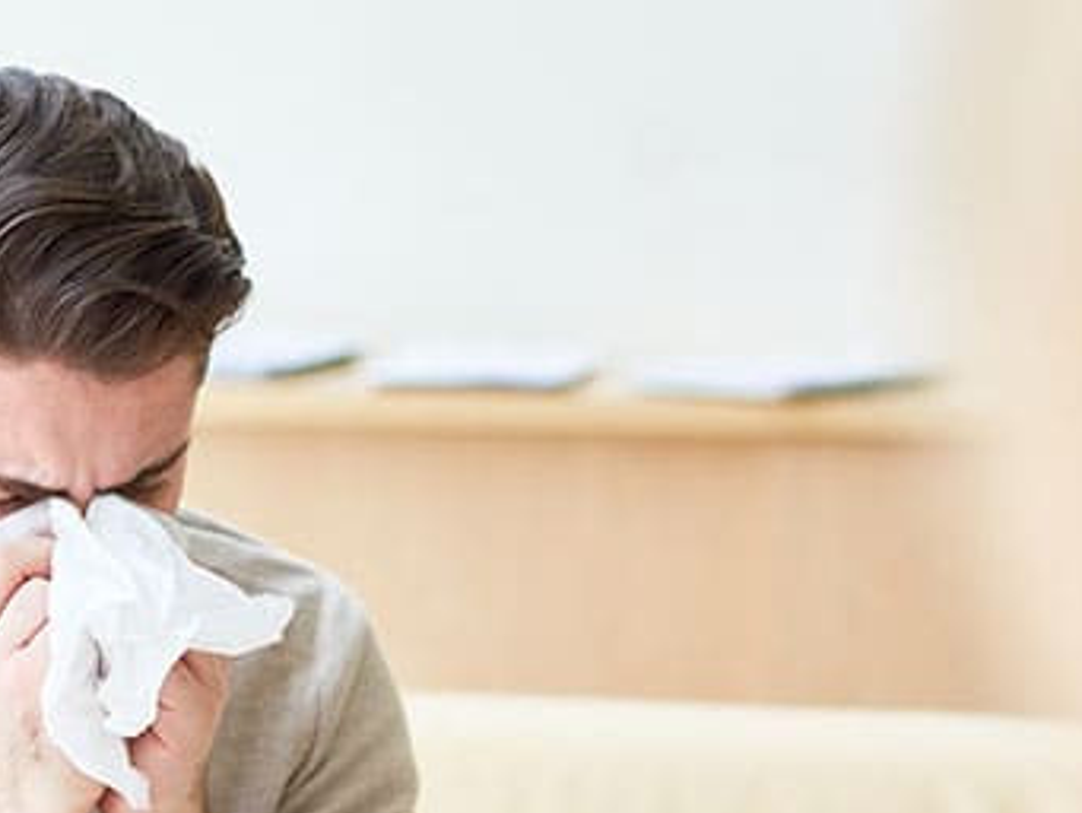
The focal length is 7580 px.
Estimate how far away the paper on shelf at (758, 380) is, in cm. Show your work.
Endpoints: (623, 380), (931, 380)
Actual size ~ 27.1 cm
Size in the image = 931 - 623 = 308 px
Distance from the camera = focal length * actual size / size in the image = 7580 * 27.1 / 308 = 666.9 cm
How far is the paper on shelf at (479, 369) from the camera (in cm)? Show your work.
Endpoints: (360, 369), (599, 369)
Actual size ~ 21.0 cm
Size in the image = 599 - 360 = 239 px
Distance from the camera = focal length * actual size / size in the image = 7580 * 21.0 / 239 = 666.0 cm
